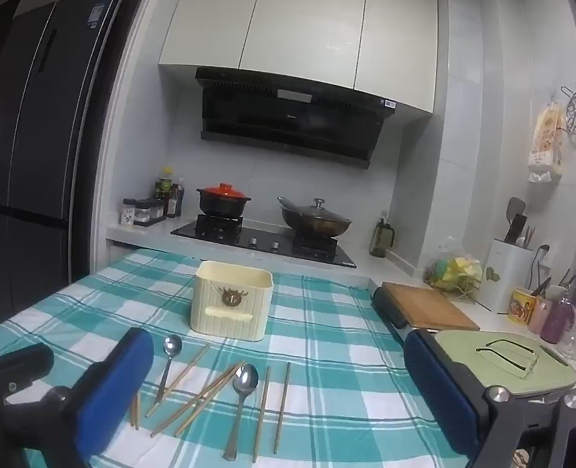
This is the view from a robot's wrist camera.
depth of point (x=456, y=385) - 7.5 cm
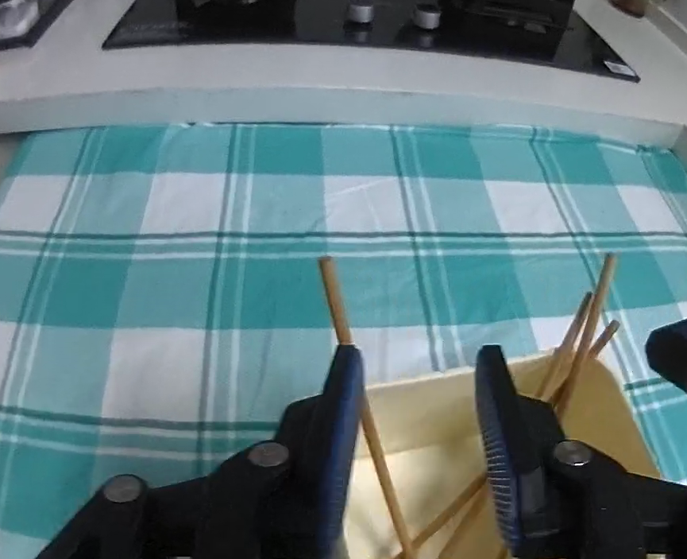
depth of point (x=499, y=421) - 9.5 cm
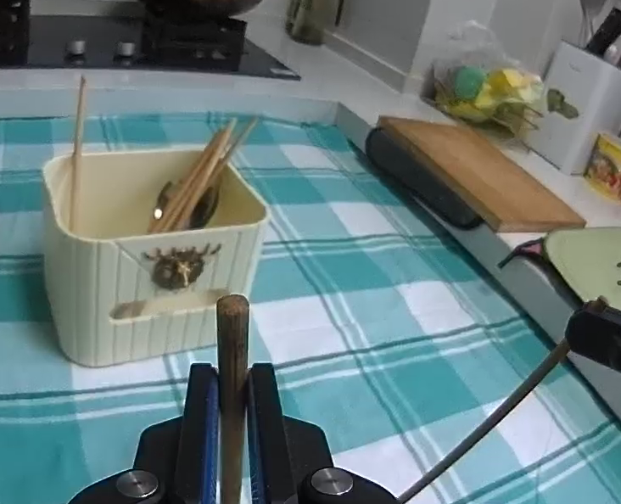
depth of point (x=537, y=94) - 91.8 cm
